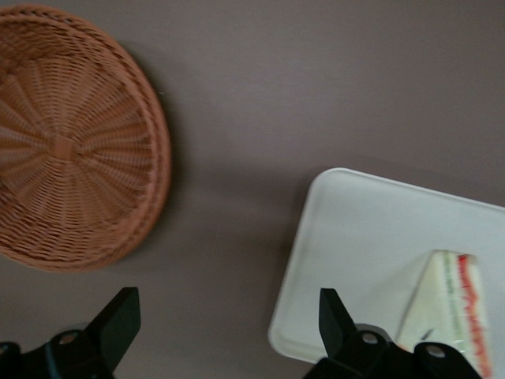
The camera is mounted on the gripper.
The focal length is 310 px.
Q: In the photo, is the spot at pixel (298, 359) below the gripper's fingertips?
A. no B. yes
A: B. yes
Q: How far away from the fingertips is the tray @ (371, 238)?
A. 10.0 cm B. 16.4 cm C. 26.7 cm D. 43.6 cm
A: C. 26.7 cm
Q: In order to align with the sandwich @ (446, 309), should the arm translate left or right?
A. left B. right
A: B. right
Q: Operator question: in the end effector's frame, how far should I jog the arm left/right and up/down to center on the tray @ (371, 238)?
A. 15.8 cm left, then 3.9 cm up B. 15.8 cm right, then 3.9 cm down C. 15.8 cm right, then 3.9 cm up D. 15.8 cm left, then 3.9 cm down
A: B. 15.8 cm right, then 3.9 cm down
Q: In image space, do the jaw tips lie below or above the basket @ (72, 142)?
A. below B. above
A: A. below
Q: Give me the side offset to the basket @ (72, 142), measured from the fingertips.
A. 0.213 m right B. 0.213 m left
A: B. 0.213 m left
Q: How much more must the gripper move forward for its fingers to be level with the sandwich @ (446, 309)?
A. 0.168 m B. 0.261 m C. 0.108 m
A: A. 0.168 m
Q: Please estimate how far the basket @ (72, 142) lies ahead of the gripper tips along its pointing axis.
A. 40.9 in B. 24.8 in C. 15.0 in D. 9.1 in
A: D. 9.1 in
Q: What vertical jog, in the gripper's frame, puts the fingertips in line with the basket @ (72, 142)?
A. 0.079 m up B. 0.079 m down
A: A. 0.079 m up
